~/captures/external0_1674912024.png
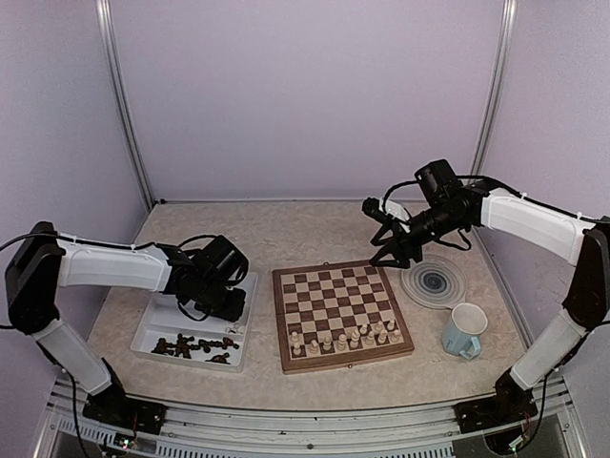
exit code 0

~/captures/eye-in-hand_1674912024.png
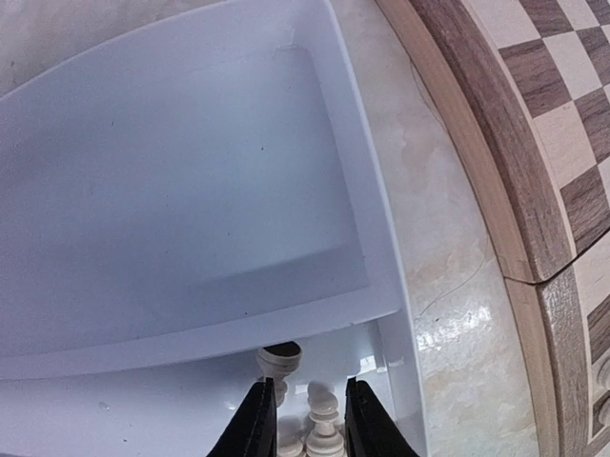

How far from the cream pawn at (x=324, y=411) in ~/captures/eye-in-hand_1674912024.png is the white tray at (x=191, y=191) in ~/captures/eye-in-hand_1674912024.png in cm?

9.9

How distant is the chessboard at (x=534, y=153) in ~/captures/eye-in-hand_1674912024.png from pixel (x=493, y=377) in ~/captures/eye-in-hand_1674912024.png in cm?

10.4

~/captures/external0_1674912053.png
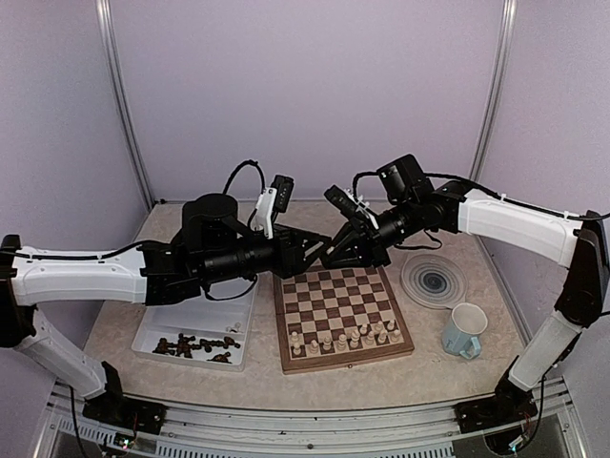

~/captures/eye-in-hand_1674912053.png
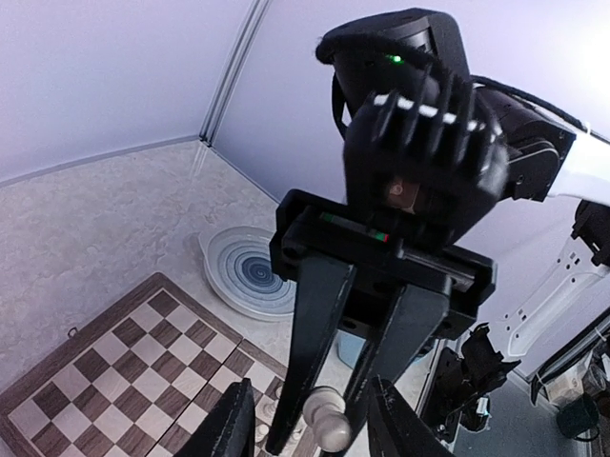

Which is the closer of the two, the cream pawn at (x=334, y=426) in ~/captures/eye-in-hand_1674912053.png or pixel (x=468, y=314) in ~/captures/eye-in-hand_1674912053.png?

cream pawn at (x=334, y=426) in ~/captures/eye-in-hand_1674912053.png

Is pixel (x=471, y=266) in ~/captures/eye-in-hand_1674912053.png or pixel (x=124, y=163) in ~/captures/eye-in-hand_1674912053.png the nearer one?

pixel (x=471, y=266) in ~/captures/eye-in-hand_1674912053.png

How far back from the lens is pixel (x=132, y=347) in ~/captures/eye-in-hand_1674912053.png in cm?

32.0

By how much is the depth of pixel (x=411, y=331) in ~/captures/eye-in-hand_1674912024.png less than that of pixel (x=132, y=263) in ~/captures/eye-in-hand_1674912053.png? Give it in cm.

31.3

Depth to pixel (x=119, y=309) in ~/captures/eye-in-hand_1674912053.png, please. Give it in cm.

34.5

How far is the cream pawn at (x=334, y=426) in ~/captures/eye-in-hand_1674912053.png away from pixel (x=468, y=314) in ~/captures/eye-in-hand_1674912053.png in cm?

7.7

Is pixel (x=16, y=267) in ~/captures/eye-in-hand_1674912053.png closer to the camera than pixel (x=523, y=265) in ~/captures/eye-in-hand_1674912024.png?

nope

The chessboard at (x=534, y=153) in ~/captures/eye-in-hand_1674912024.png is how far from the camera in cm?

10.4

